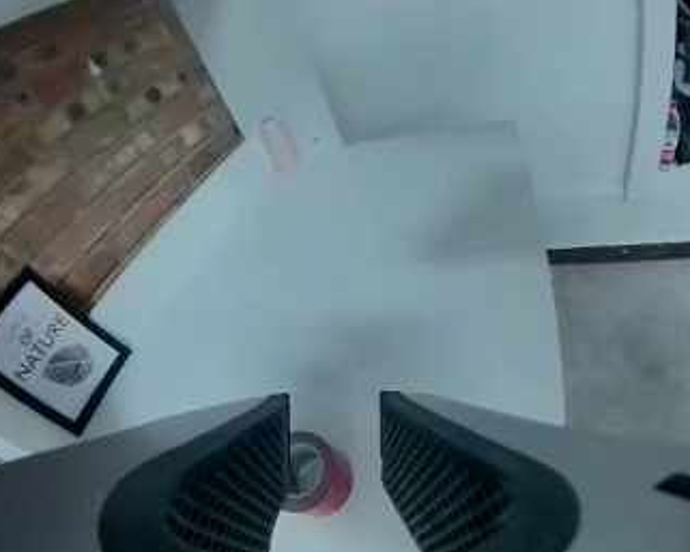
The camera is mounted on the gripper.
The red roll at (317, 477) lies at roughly 242 mm from the camera.
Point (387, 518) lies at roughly 225 mm from the camera.
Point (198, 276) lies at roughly 536 mm from the camera.
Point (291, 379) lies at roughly 341 mm from the camera.
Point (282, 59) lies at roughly 554 mm from the camera.
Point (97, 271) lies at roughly 492 mm from the camera.
